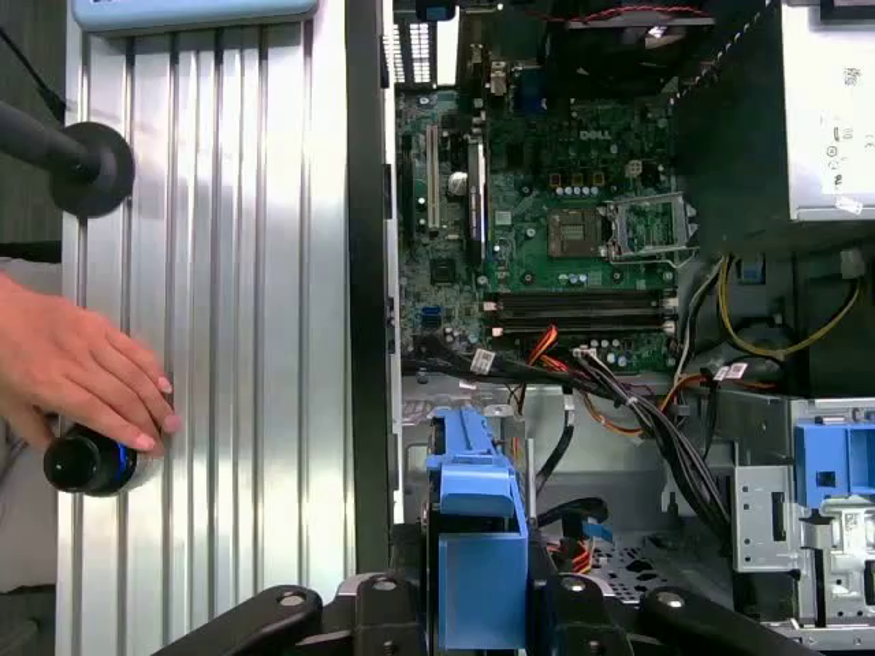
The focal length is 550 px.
open gripper how much for the black knob located at column 85, row 461 in inches? Leave out the unit.
Answer: 1.8
Which lies at a shorter distance from the camera: the blue carrier located at column 480, row 528 or the black knob located at column 85, row 461?
Answer: blue carrier
Measure the straight-line distance from the blue carrier located at column 480, row 528 to the black knob located at column 85, row 461. Use inches. Leave out the unit.
Answer: 16.1
